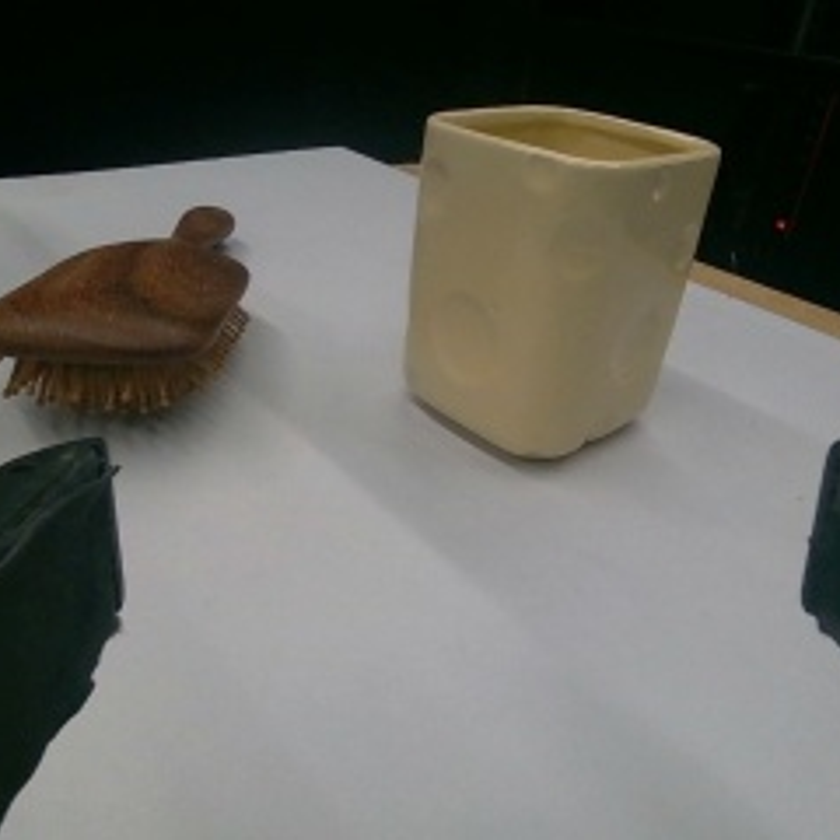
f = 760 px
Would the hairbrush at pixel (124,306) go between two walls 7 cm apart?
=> no
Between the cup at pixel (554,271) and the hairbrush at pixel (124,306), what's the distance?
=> 14.0 cm
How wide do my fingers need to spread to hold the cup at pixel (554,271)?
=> 9.8 cm
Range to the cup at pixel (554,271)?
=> 23.2 cm
